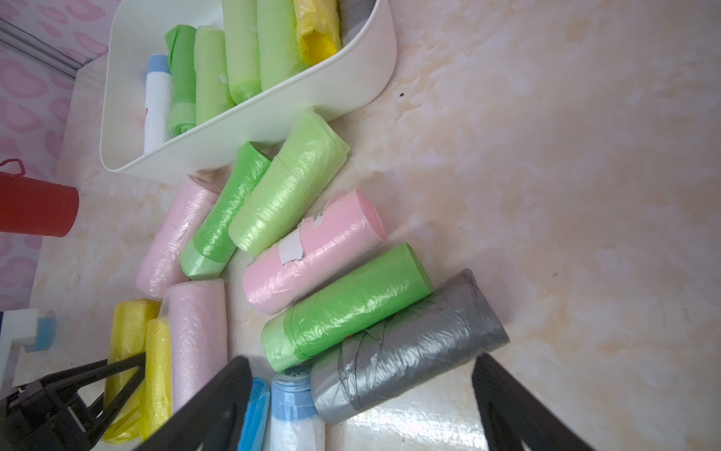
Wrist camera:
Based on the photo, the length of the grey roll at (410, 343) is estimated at 14.3 centimeters.
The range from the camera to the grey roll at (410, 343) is 17.3 centimeters.
